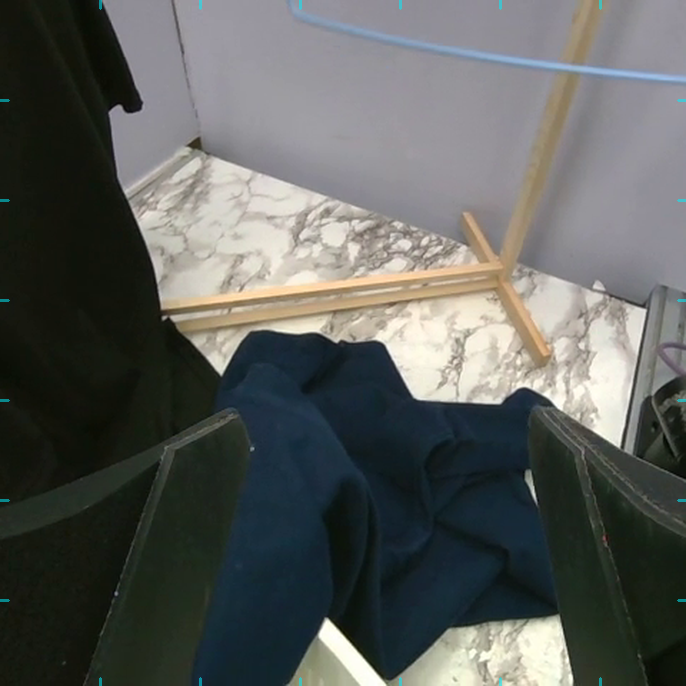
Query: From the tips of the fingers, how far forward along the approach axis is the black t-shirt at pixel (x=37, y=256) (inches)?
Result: 9 inches.
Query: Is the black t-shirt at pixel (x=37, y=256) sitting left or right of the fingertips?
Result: Left.
